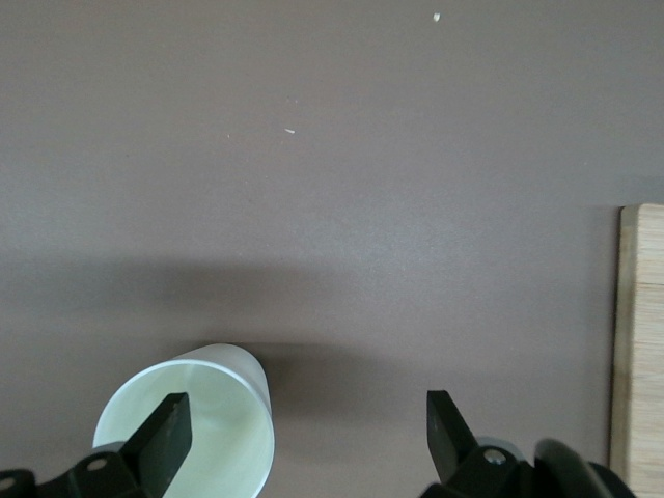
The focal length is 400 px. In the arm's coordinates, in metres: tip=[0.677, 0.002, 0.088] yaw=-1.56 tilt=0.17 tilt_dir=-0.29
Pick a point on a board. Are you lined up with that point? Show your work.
Board: at (637, 405)
Spot straight below the gripper: (308, 351)
Error right in the picture ≈ 0.209 m
Error up in the picture ≈ -0.037 m
Picture right, in the arm's axes = (cos(yaw), sin(yaw)) = (cos(-1.56), sin(-1.56)) = (0.011, -1.000)
Picture up, in the arm's axes = (-sin(yaw), cos(yaw)) = (1.000, 0.011)
Move = error right × picture right + error up × picture up = 0.209 × (0.011, -1.000) + (-0.037) × (1.000, 0.011) = (-0.035, -0.209) m
Goal = tip + move = (0.677, 0.002) + (-0.035, -0.209) = (0.642, -0.207) m
Length of the move = √((-0.035)² + (-0.209)²) = 0.212 m
Lined up (within 0.02 m)? 0.212 ≥ 0.02, so no
